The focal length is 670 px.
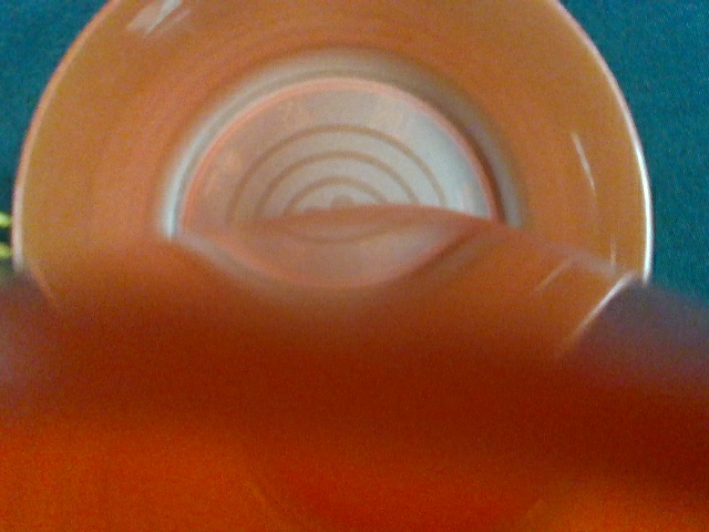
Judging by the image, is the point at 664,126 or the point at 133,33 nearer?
the point at 133,33

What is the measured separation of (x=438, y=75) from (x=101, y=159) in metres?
0.083

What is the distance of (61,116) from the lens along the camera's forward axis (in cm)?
13.6

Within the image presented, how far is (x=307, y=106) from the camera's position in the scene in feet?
0.571

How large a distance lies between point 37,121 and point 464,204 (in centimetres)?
10.0

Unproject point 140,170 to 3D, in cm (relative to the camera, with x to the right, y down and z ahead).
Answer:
(-5.2, -2.3, 16.3)

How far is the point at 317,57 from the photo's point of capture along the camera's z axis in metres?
0.170

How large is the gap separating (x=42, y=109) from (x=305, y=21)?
0.066m

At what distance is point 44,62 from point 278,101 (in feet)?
0.201

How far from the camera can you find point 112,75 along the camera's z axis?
0.474 feet

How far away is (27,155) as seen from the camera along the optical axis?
130mm

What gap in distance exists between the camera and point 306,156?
17.4cm

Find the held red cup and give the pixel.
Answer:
(332,420)

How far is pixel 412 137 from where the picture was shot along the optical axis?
0.174m

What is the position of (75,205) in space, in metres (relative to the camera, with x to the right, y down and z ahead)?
(-0.061, -0.013, 0.147)

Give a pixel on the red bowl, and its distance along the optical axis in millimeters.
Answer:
(100, 188), 154 millimeters

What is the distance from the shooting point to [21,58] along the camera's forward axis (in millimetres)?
176

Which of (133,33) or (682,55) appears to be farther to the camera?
(682,55)
